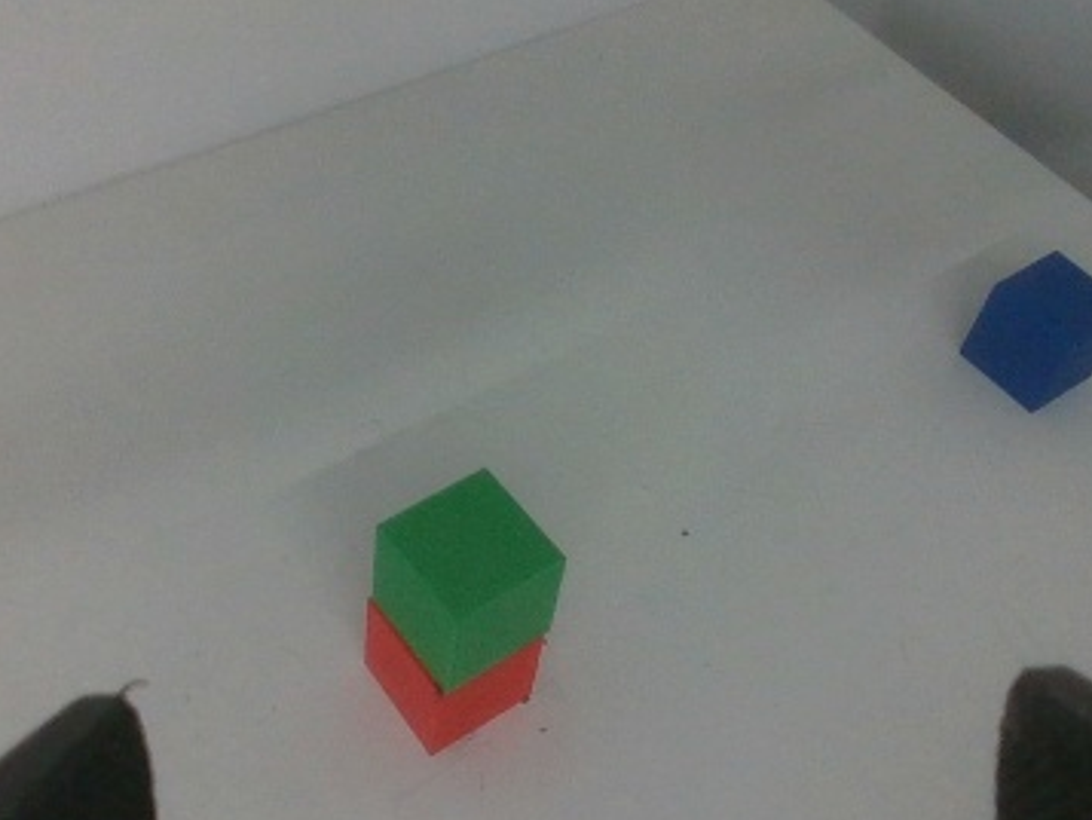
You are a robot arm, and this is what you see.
To widen the gap between the green cube at pixel 463,555 and the matte blue cube at pixel 1050,322 by moving only the green cube at pixel 463,555, should it be shoved right or left in the image?
Answer: left
To spot the matte blue cube at pixel 1050,322 near the beginning of an edge-to-edge sweep of the photo, should the sweep begin at the right or left edge?
Answer: right
